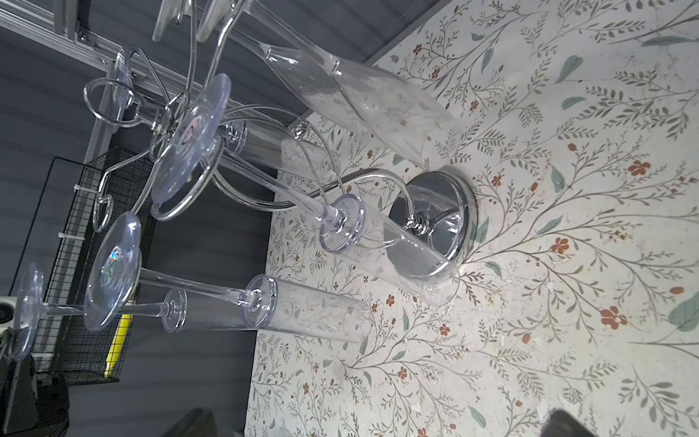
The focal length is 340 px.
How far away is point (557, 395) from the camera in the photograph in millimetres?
288

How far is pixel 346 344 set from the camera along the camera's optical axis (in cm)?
54.7

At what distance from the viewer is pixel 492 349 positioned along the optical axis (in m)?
0.348

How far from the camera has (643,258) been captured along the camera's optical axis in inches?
10.30

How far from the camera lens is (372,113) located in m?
0.279

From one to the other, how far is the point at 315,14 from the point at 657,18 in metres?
0.524

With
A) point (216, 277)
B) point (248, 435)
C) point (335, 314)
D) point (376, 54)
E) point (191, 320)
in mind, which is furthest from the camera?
point (216, 277)

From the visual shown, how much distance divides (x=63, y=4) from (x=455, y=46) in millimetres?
695

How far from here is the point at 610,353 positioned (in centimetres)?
26.4

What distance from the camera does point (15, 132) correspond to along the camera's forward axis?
2.235 feet

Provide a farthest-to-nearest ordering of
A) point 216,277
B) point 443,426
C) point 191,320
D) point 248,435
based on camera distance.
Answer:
point 216,277 → point 248,435 → point 443,426 → point 191,320

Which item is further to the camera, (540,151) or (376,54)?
(376,54)

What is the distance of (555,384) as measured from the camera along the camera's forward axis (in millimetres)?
291

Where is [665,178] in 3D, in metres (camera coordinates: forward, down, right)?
(0.263, -0.032, 0.268)

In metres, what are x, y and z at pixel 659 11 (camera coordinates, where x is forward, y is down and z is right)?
(0.296, -0.180, 0.289)

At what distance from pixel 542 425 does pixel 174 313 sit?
1.219ft

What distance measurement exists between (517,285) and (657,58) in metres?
0.235

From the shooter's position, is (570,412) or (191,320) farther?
(191,320)

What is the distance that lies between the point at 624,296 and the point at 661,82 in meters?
0.182

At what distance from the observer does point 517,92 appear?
0.399 metres

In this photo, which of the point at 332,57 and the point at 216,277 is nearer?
the point at 332,57

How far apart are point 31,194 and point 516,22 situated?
0.857 metres

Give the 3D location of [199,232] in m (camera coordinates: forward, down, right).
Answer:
(0.840, 0.035, -0.354)
